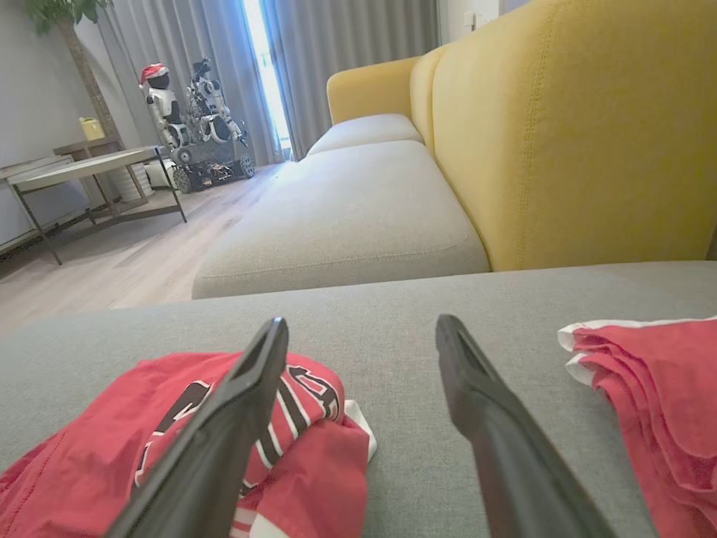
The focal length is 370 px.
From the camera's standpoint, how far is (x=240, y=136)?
3.39 m

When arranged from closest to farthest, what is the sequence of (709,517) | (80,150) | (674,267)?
(709,517) < (674,267) < (80,150)

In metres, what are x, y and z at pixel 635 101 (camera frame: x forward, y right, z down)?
(0.460, 0.342, -0.207)

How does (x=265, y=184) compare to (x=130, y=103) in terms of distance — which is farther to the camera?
(x=130, y=103)

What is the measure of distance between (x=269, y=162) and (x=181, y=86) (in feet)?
3.47

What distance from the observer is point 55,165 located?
2.42 m

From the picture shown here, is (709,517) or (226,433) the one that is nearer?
(226,433)

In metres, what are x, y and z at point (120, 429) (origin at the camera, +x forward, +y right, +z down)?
(0.224, -0.153, 0.103)

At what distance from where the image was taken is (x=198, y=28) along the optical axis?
3.43 m

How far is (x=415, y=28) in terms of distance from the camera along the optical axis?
3.34 meters

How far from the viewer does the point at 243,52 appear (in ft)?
11.47

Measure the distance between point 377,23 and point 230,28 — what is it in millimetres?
1322

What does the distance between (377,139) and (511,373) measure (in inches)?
63.52

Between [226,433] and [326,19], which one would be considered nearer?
[226,433]

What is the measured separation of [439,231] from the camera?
678mm

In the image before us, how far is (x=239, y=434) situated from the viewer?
7.2 centimetres

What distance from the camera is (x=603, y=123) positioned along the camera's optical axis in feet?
1.56

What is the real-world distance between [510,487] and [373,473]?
0.19m

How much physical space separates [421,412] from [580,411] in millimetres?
108

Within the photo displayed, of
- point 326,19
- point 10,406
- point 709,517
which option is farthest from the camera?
point 326,19

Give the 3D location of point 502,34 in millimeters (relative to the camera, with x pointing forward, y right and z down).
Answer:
(606, 228, -372)

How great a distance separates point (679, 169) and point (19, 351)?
0.90 m

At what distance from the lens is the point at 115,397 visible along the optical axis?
25.5cm
